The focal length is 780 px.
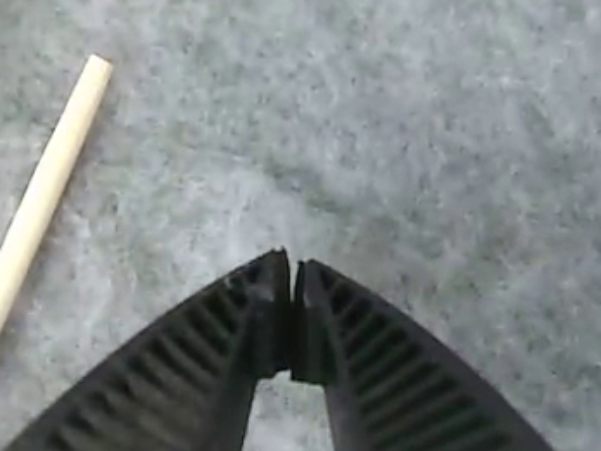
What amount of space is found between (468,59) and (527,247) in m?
0.04

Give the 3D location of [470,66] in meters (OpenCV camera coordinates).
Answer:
(0.030, -0.028, 0.135)

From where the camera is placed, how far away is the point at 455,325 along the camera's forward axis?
13.8cm

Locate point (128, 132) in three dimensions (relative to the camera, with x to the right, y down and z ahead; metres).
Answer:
(-0.032, -0.017, 0.145)

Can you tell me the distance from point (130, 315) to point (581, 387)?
81 mm

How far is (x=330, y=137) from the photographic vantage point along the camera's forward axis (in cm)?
13.9

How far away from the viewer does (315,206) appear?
0.14 metres

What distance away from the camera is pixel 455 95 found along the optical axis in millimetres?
135

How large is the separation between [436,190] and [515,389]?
37 millimetres

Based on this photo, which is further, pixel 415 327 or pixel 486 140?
pixel 486 140

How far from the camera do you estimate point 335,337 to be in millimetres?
109

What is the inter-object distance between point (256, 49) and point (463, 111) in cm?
3.9

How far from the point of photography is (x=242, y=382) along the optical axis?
0.11 meters

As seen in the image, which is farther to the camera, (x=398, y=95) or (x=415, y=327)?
(x=398, y=95)

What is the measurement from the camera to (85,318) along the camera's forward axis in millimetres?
148

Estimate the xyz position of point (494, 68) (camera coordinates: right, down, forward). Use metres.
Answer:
(0.034, -0.028, 0.134)

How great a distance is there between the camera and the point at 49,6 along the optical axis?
0.479 feet

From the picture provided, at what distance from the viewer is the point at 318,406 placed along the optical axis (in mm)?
142

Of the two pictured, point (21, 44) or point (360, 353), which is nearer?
point (360, 353)

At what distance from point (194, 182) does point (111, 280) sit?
0.078ft
